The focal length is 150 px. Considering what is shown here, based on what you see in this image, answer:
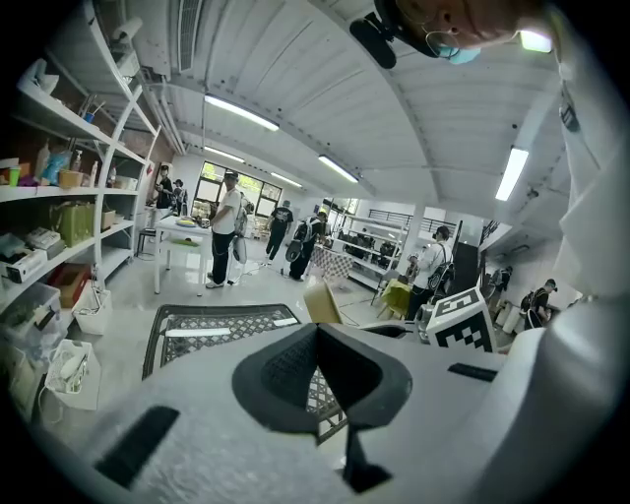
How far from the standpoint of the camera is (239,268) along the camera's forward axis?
8.549 feet

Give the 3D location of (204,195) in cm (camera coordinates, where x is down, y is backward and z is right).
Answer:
(-191.5, -428.8, -385.5)

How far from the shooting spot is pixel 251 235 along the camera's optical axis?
5221mm

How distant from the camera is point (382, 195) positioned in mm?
4090

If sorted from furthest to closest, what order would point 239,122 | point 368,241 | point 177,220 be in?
point 368,241, point 239,122, point 177,220

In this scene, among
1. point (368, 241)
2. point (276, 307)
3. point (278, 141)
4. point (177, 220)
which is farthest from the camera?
point (368, 241)

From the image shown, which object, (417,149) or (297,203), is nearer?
(417,149)

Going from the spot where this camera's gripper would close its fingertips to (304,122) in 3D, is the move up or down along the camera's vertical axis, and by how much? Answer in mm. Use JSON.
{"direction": "up", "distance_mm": 2304}

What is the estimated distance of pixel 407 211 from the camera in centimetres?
453.0

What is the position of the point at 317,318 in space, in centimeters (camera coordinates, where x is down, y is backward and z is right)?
(10.8, -22.3, 0.4)

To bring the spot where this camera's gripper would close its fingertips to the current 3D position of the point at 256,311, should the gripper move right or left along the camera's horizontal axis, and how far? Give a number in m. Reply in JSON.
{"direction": "left", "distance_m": 0.293}

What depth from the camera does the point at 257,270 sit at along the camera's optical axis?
2855 mm

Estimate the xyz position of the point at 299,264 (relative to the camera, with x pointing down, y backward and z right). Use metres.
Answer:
(0.278, -2.932, -0.309)

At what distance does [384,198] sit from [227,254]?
422.3cm

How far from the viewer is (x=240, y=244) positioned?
1.91 m

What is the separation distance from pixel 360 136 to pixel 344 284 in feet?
10.36

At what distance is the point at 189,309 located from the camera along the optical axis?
490 mm

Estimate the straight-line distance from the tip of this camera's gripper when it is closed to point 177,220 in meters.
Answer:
1.97

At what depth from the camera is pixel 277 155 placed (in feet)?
12.12

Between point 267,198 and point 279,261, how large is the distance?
2.52 meters

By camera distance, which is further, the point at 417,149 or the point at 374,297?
the point at 374,297

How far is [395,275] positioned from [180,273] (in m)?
3.82

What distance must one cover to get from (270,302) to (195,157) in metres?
5.47

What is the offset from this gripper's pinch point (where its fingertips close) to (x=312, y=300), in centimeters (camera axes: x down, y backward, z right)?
(2.8, -12.3, -1.2)

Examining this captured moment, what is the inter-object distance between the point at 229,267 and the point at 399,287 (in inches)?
98.01

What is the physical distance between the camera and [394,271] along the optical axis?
2920mm

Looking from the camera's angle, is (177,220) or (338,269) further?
(338,269)
